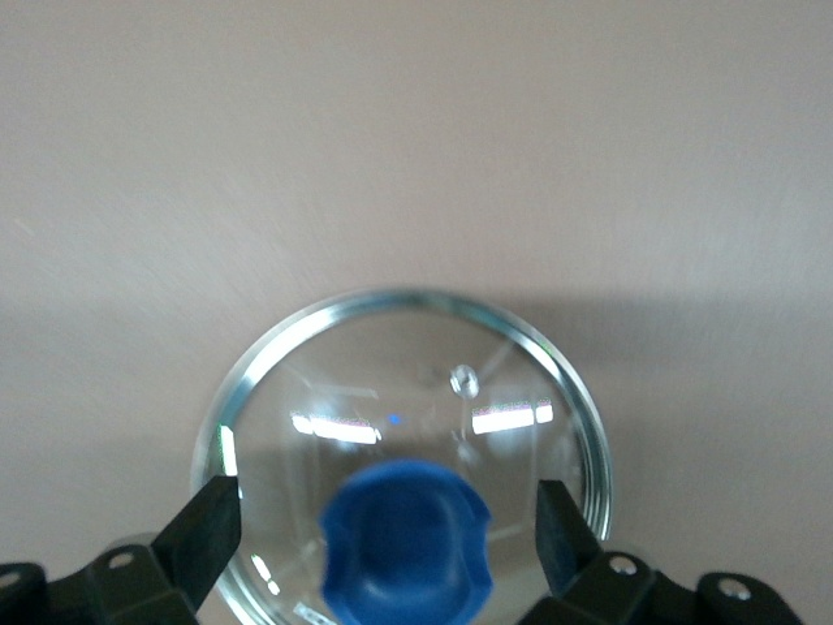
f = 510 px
Input: Is the lid at (368, 380) beyond where the jaws end up after a 2.6 cm advance along their pointing direction? Yes or no?
Output: yes
Input: Looking at the wrist feed, should the fingers be moved up or down to point at the lid at (368, 380)?
Output: up
Input: What is the lateral distance, with direction, from the gripper tips to the lid at (368, 380), in cm?
Output: 1.1 cm to the left
Input: What does the arm have to do, in the gripper's frame, to bring its fingertips to the blue knob, in cm?
Output: 0.5 cm to the right; 0.4 cm down; 0.3 cm back
